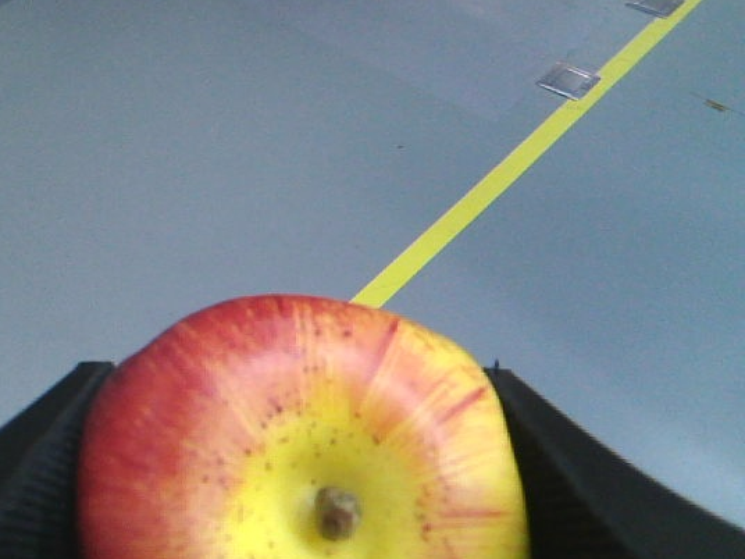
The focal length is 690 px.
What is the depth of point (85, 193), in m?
1.61
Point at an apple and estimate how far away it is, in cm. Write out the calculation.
Pixel: (295, 447)
Endpoints: (82, 447), (510, 447)
Apparent size = 510 − 82 = 428 px
Physical size ≈ 6.0 cm
Depth = focal length × physical size / apparent size = 690 × 6.0 / 428 = 9.7 cm
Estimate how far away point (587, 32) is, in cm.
184.3
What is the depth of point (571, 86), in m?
1.71
